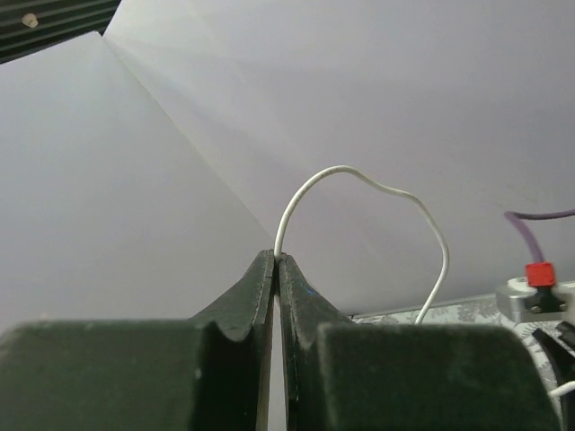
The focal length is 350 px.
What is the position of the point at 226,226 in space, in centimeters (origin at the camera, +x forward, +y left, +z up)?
(89.3, 13.5, -2.0)

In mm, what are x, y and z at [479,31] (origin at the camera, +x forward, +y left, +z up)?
(518, -296, 278)

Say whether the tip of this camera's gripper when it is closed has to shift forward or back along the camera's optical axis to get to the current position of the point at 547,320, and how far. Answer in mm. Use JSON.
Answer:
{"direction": "forward", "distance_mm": 133}

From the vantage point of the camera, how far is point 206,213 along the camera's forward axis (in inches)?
33.92

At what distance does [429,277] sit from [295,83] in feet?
1.800

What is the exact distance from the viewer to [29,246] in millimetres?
586

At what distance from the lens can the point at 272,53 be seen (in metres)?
0.666

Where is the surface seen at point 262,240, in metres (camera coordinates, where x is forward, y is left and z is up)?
(0.968, 0.048, -0.059)

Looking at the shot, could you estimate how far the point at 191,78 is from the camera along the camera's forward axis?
774 mm

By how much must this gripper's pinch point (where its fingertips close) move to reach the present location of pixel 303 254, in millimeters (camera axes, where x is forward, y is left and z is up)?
(837, -65, -82)

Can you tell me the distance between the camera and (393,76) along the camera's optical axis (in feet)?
1.987

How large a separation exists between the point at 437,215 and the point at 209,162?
0.557 m

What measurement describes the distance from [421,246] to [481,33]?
447 millimetres

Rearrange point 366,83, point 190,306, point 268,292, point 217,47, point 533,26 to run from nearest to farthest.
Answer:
1. point 268,292
2. point 533,26
3. point 366,83
4. point 217,47
5. point 190,306

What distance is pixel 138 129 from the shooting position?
796mm

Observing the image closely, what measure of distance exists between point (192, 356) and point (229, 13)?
0.739 m

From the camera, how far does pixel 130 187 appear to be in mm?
741

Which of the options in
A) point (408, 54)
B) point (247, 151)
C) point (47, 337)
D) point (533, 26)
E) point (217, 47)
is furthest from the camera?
point (247, 151)

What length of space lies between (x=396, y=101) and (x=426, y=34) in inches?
4.52

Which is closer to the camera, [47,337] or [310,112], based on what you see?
[47,337]

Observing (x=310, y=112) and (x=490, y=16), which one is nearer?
(x=490, y=16)

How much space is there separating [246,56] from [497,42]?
1.408 ft

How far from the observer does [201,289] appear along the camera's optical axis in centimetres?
79.3

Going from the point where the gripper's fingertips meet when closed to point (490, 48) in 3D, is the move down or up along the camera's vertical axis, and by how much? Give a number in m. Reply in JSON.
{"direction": "up", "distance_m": 0.274}

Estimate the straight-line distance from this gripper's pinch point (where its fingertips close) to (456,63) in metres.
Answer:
0.561

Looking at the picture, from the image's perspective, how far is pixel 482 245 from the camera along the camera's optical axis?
742 mm

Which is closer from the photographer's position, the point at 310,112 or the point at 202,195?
the point at 310,112
